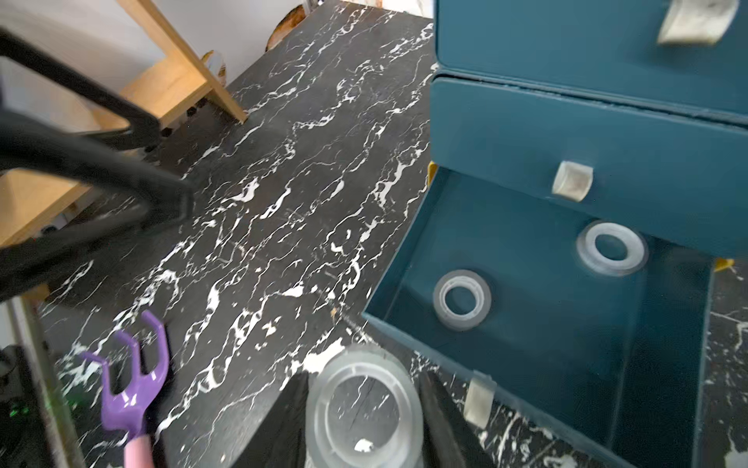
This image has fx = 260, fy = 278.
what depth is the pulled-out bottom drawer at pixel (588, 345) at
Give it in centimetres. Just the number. 20.4
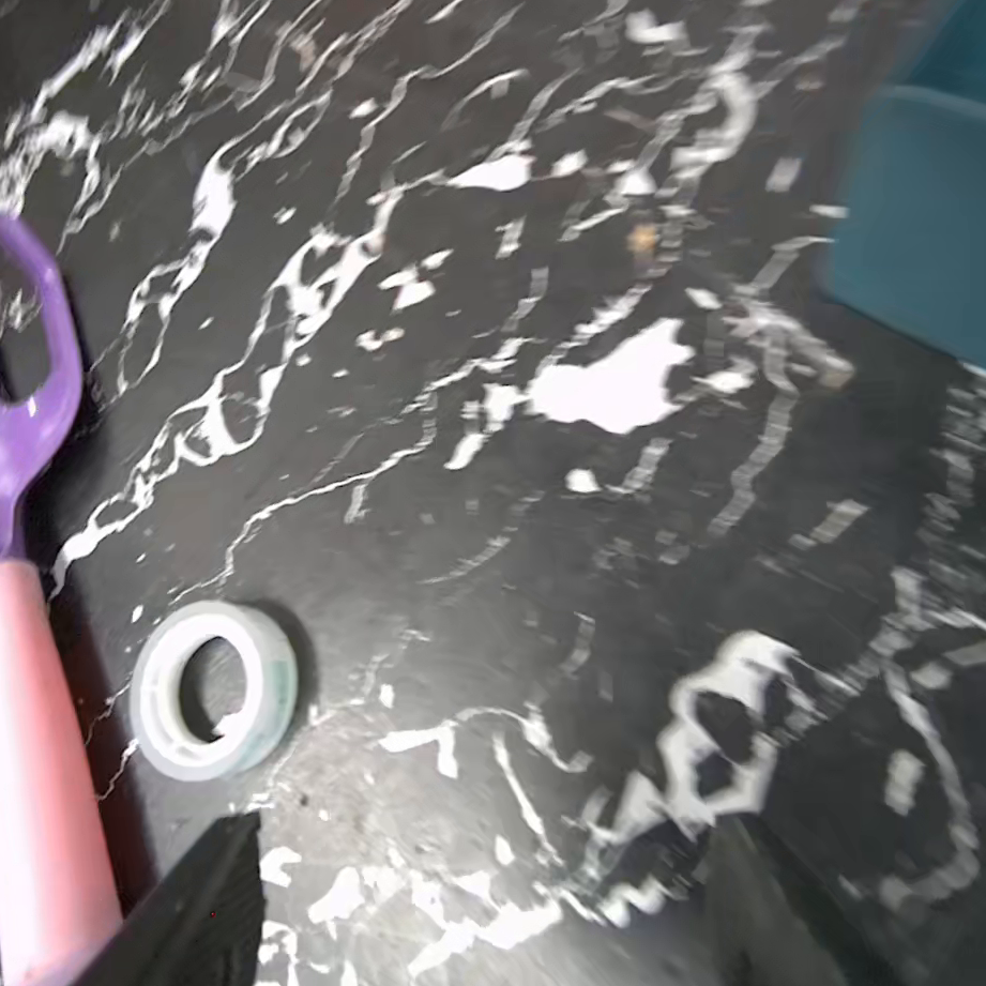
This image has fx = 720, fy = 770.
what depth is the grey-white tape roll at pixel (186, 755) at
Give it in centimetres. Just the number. 18.0
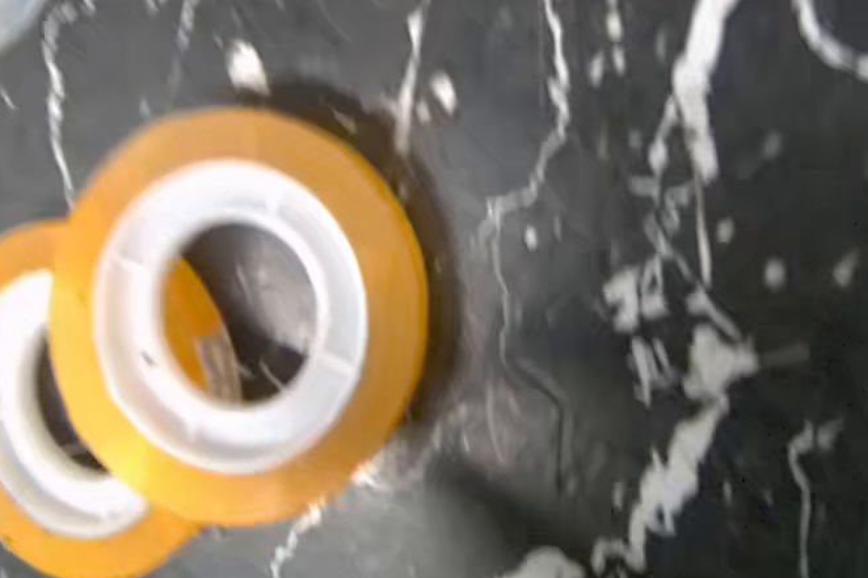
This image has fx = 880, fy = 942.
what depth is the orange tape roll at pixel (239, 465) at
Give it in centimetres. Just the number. 12.3
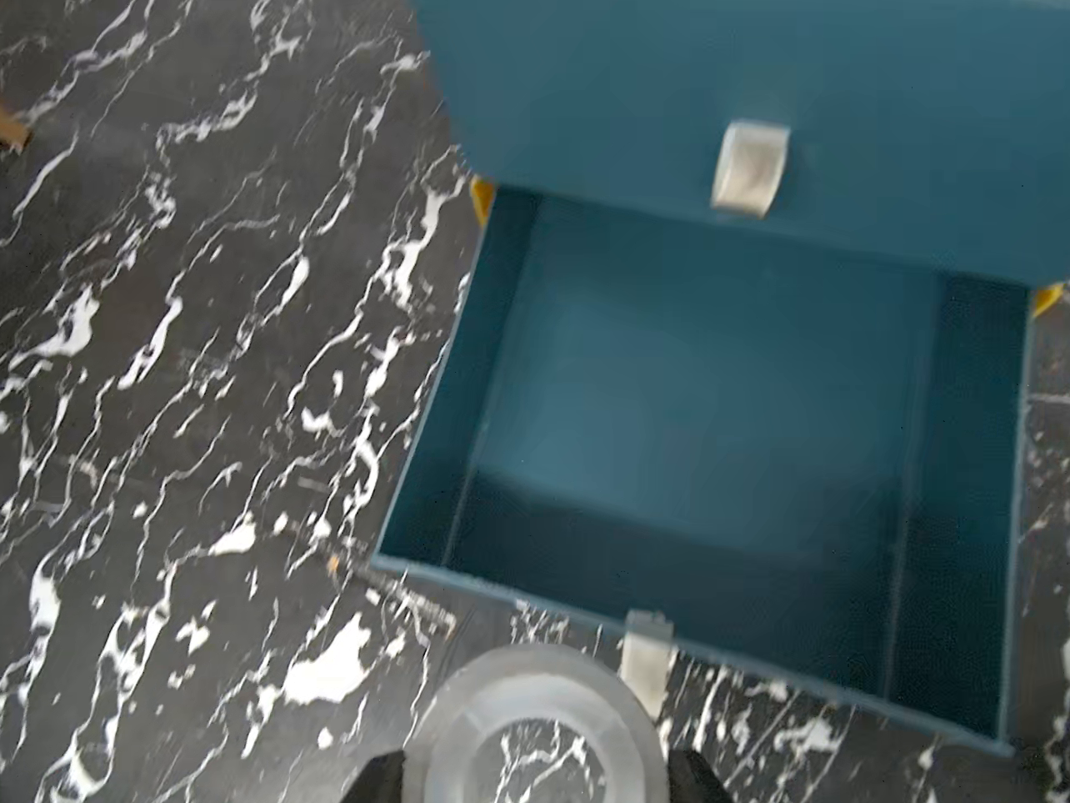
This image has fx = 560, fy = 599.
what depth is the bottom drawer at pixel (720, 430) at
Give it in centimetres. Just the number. 23.8
